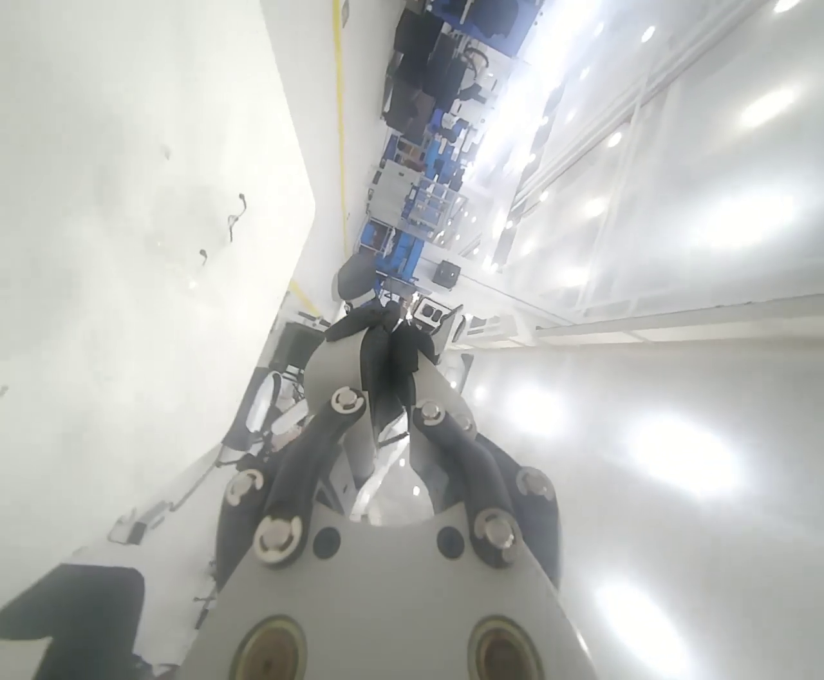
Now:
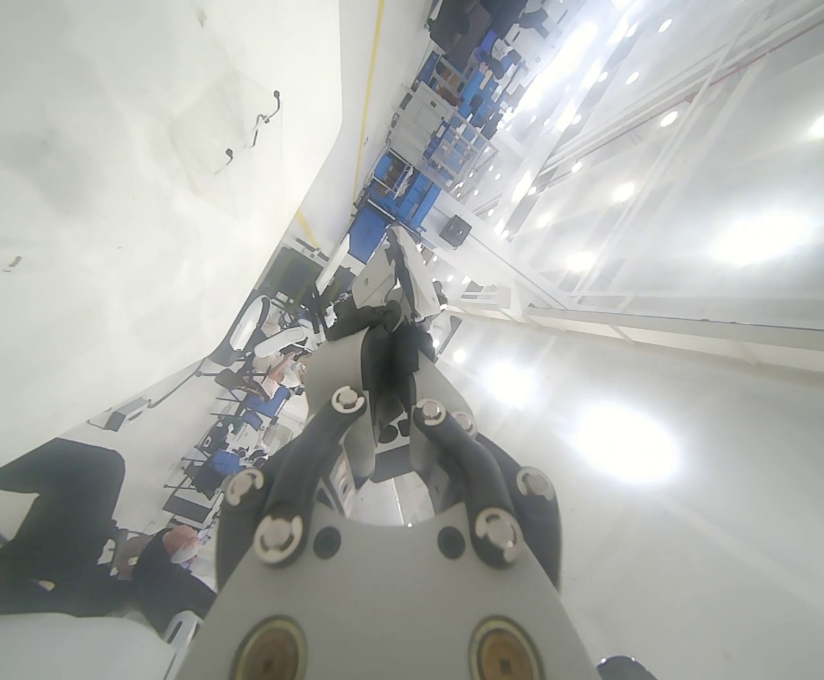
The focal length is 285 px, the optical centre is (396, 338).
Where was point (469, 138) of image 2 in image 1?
[440, 194]
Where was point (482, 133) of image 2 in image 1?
[450, 188]
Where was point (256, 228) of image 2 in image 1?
[248, 311]
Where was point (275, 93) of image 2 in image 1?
[240, 195]
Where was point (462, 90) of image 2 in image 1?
[424, 158]
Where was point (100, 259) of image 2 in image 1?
[88, 370]
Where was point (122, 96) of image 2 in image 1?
[98, 225]
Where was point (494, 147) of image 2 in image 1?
[464, 196]
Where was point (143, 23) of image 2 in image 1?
[113, 166]
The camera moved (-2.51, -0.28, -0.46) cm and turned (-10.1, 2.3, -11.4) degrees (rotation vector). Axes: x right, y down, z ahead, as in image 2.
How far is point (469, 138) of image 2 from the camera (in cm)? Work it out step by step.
Match in image 1: (440, 194)
Lens distortion: small
Without the rotation = (440, 194) rotated by (10.1, -2.3, 11.4) degrees = (468, 138)
Disparity in x = 468 − 469 = -1 px, too small to triangulate
Estimated depth ≈ 532.0 cm
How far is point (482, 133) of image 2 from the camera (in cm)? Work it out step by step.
Match in image 1: (450, 188)
Lens distortion: small
Without the rotation = (450, 188) rotated by (10.1, -2.3, 11.4) degrees = (481, 133)
Disparity in x = 481 − 482 = -1 px, too small to triangulate
Estimated depth ≈ 527.8 cm
